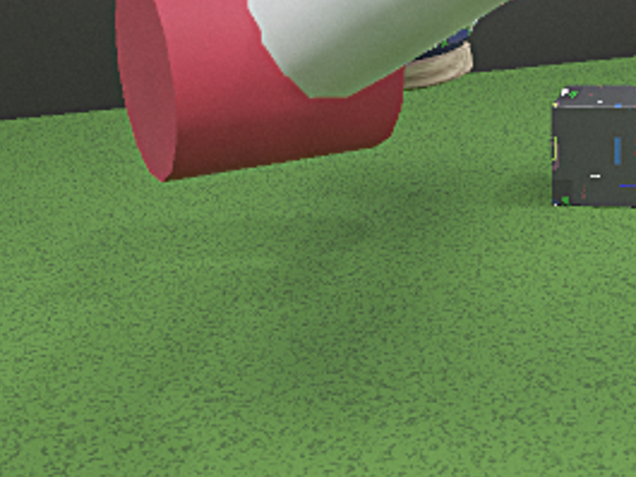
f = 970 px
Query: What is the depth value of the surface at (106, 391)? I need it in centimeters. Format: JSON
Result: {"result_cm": 39.7}
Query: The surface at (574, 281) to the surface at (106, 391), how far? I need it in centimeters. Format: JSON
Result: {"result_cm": 20.9}
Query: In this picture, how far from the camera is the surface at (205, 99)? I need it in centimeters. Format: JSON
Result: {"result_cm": 25.9}
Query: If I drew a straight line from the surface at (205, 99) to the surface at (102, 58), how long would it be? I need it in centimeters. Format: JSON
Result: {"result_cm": 72.4}
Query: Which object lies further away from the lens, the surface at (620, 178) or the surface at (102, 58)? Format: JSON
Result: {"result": "surface at (102, 58)"}
